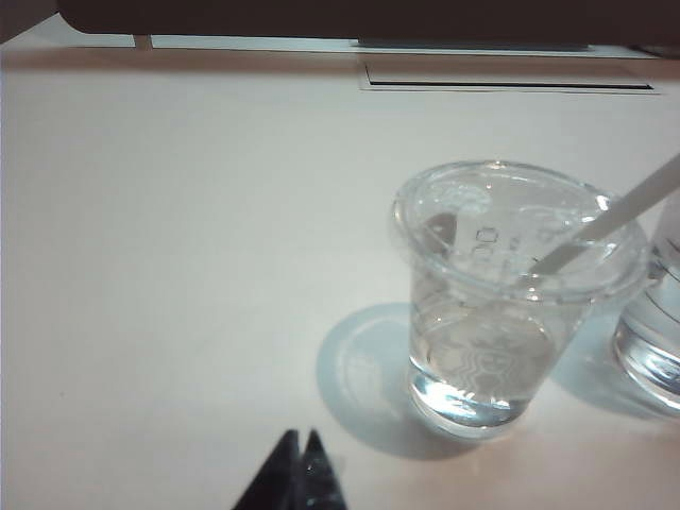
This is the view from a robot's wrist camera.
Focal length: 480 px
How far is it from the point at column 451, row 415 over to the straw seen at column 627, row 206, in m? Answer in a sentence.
That's roughly 0.117 meters.
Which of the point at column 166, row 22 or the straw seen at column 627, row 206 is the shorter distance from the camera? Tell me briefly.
Going with the straw seen at column 627, row 206.
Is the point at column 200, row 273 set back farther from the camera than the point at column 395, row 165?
no
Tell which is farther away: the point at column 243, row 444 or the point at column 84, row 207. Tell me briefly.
The point at column 84, row 207, by depth.
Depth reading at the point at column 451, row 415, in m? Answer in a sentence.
The camera is 0.224 meters from the point at column 451, row 415.
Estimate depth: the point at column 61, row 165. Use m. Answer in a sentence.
It's 0.429 meters away.
